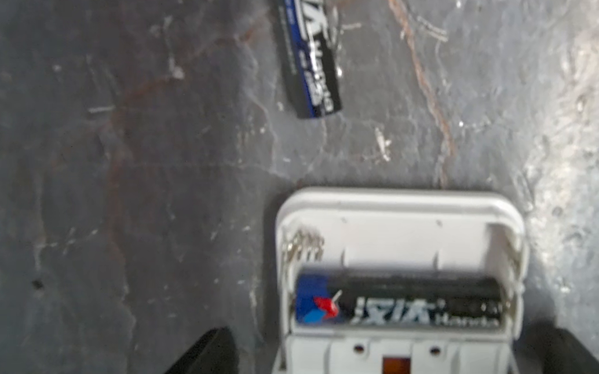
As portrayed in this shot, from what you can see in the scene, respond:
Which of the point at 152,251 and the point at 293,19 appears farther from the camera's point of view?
the point at 152,251

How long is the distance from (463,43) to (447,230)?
1.50 inches

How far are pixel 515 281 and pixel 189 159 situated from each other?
7.7cm

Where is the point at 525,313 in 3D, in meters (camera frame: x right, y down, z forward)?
(0.056, 0.029, 0.090)

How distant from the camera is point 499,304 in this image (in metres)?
0.076

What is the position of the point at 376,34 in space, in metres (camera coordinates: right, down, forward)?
(0.016, -0.030, 0.078)

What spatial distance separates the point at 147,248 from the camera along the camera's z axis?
107mm

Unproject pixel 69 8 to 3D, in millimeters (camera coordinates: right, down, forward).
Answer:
(-48, -36, 91)

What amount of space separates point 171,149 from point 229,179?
0.047 ft

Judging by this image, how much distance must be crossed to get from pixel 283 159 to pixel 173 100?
27mm

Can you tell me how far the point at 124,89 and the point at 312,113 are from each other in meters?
0.045

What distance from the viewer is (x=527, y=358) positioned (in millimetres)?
94

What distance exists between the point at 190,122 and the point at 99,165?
0.96 inches

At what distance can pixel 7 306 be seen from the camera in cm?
12.1

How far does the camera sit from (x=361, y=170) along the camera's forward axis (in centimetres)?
8.8

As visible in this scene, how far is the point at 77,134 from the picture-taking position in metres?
0.101

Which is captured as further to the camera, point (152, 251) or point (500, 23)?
point (152, 251)

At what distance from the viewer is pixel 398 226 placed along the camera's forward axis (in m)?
0.084

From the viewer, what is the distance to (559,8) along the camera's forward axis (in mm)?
67

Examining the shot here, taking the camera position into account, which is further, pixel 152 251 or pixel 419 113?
pixel 152 251

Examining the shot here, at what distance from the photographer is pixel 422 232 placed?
84 mm
